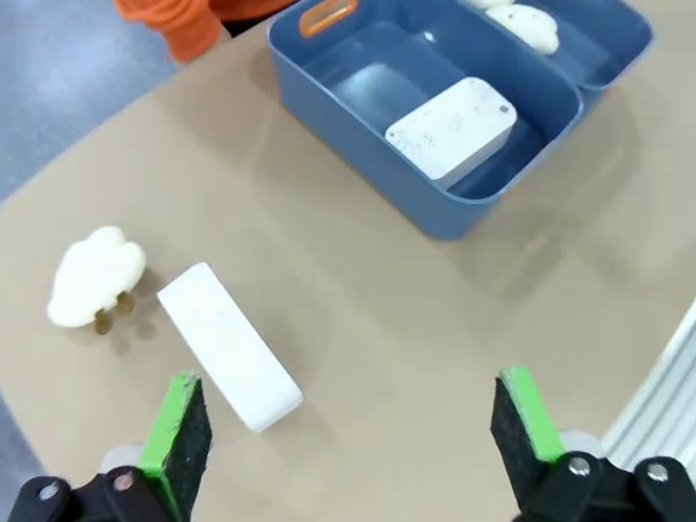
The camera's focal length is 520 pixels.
What is the depth value of the clock at pixel [452, 130] (mm)? A rough figure will do. Answer: 471 mm, roughly.
How far is point [146, 151] from me, looking through this camera (mm)? A rough figure will do. Answer: Somewhere near 513 mm.
What's the as-the-crow-flies distance from point [13, 144] to the clock at pixel [452, 130] (mm)? A rough figure will do. Answer: They're about 1659 mm apart.
What's the range from the camera to the tub at pixel [374, 174] (mm)? A rough figure will do. Answer: Estimated at 482 mm.
